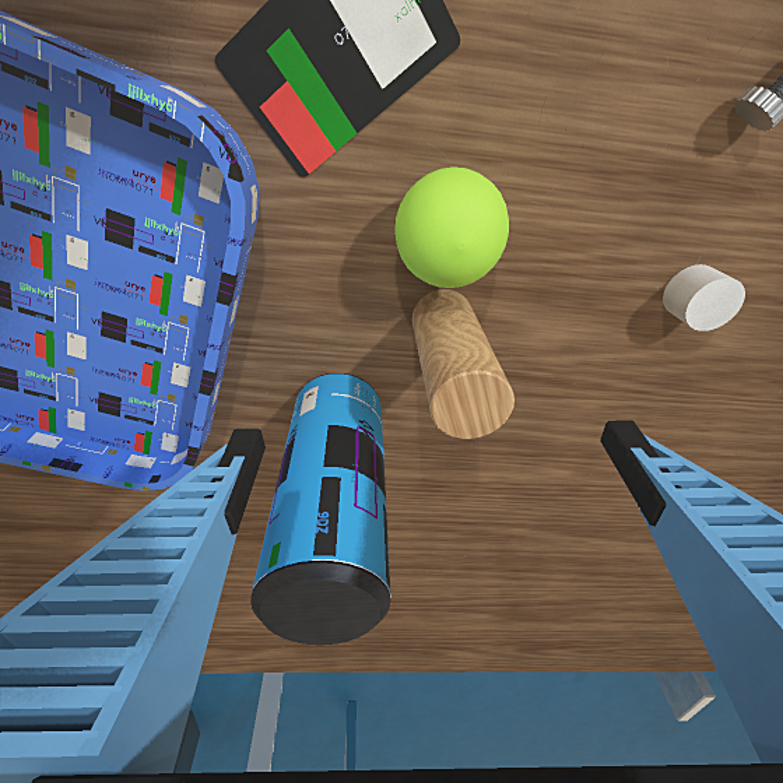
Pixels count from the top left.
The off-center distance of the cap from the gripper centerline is 14.9 cm right.
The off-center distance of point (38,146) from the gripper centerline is 16.1 cm left.
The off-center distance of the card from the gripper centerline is 3.4 cm left.
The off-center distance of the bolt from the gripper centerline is 14.2 cm right.
